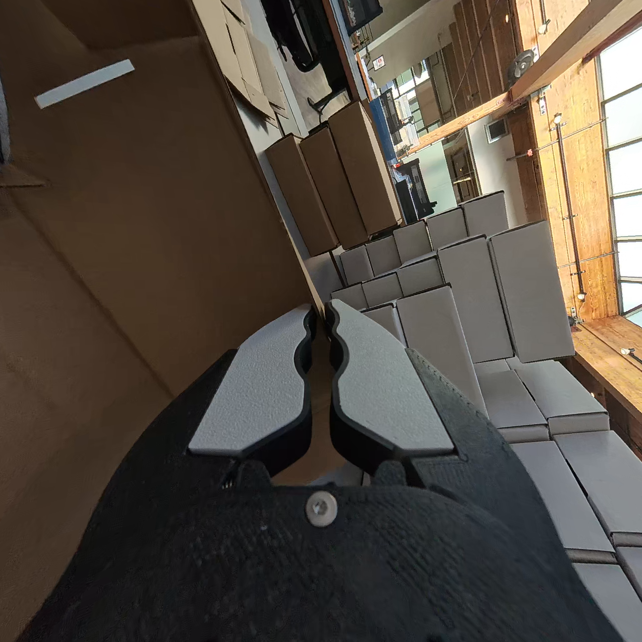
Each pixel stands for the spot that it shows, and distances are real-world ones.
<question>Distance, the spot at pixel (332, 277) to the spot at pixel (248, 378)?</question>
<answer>Around 39.2 cm, point to point.</answer>
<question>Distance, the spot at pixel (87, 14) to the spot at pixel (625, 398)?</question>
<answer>Around 621.2 cm, point to point.</answer>
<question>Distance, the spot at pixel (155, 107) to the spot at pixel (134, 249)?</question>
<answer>Around 5.9 cm, point to point.</answer>
